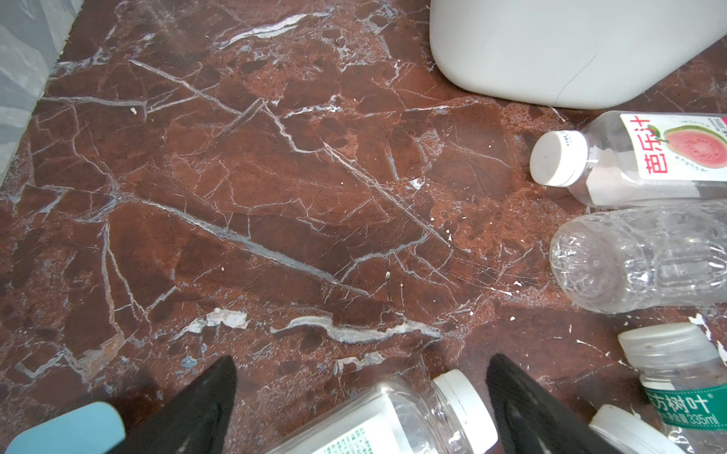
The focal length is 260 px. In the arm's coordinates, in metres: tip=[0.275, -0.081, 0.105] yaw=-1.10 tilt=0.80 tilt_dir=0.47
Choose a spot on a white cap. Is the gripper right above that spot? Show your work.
White cap: pixel (453, 383)
Where the gripper would land: (359, 348)
Offset right in the image ≈ 0.055 m
Offset up in the image ≈ -0.015 m
Image right, in the arm's axes = (cos(yaw), sin(yaw)) = (cos(-1.10), sin(-1.10)) = (0.454, -0.891)
Image up, in the arm's axes = (-sin(yaw), cos(yaw)) = (0.891, 0.454)
Move = offset right · image right + offset up · image up = 0.055 · (0.454, -0.891) + (-0.015) · (0.891, 0.454) = (0.012, -0.056) m
New position = tip + move = (0.275, -0.081) + (0.012, -0.056) = (0.287, -0.137) m
Length of the move = √(0.012² + (-0.056)²) = 0.057 m
Lined up (within 0.02 m)? 0.057 ≥ 0.02, so no
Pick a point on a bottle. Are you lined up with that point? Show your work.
Bottle: pixel (637, 159)
Where the gripper would land: (359, 348)
Offset right in the image ≈ 0.194 m
Offset up in the image ≈ 0.117 m
Image right, in the arm's axes = (cos(yaw), sin(yaw)) = (cos(-1.10), sin(-1.10)) = (0.454, -0.891)
Image up, in the arm's axes = (-sin(yaw), cos(yaw)) = (0.891, 0.454)
Move = offset right · image right + offset up · image up = 0.194 · (0.454, -0.891) + 0.117 · (0.891, 0.454) = (0.192, -0.120) m
New position = tip + move = (0.275, -0.081) + (0.192, -0.120) = (0.467, -0.201) m
Length of the move = √(0.192² + (-0.120)²) = 0.226 m
Lined up (within 0.02 m)? 0.226 ≥ 0.02, so no
